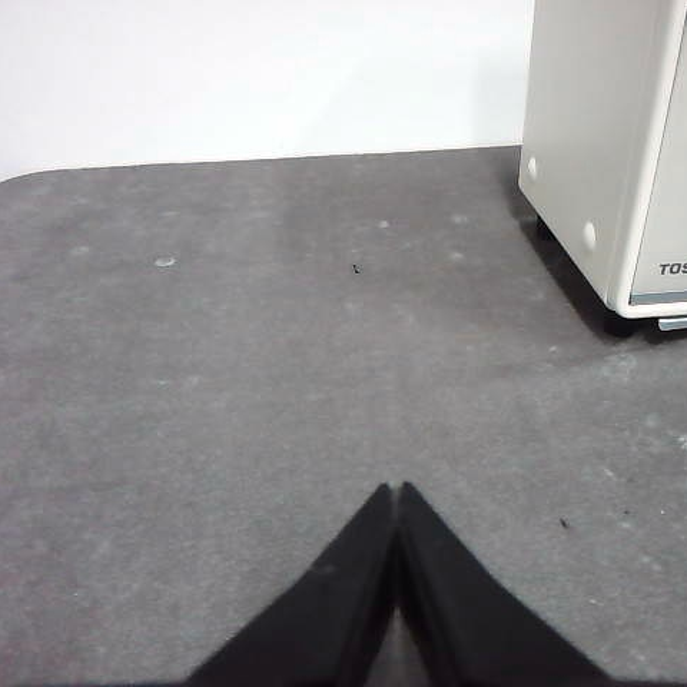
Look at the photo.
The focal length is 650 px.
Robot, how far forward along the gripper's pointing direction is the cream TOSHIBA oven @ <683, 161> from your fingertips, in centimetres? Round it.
22 centimetres.
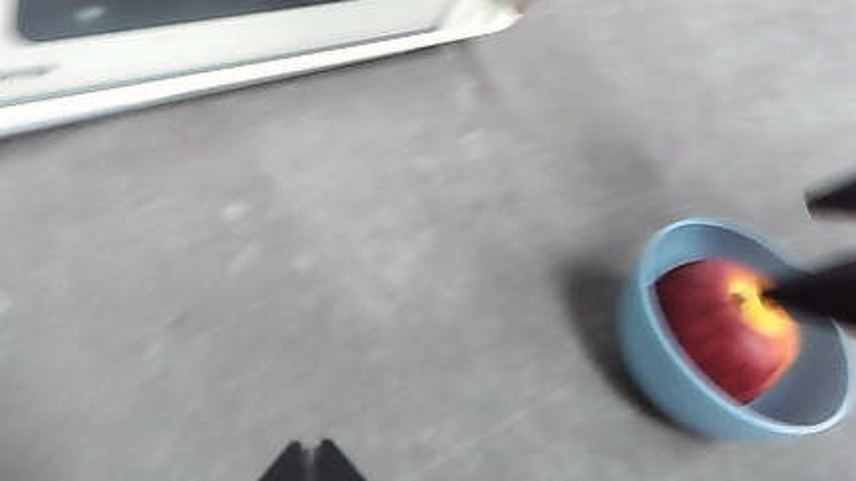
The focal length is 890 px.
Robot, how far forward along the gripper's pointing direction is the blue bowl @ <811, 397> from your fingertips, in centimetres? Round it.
29 centimetres.
